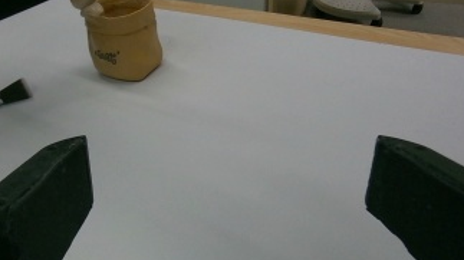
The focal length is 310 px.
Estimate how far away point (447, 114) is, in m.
0.272
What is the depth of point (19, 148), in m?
0.288
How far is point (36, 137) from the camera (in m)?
0.299
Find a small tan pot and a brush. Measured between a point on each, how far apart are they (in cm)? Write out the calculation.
Small tan pot: pixel (125, 50), depth ~ 33.2 cm
Brush: pixel (16, 92), depth ~ 34.8 cm
Difference in the image plane ~ 13.3 cm
Depth difference = 34.8 - 33.2 = 1.6 cm
Straight-line distance = sqrt(difference in the image plane**2 + depth difference**2) = sqrt(13.3**2 + 1.6**2) = 13.4 cm
